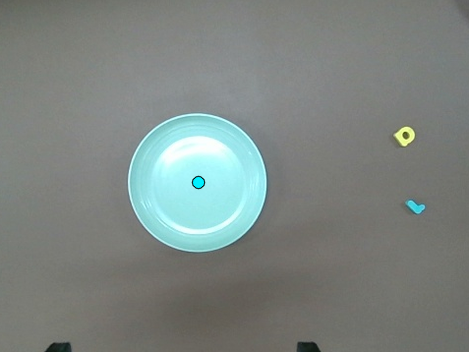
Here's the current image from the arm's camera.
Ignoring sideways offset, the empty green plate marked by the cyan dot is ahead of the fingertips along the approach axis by 0.401 m.
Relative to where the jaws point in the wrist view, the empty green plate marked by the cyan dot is 0.063 m up.
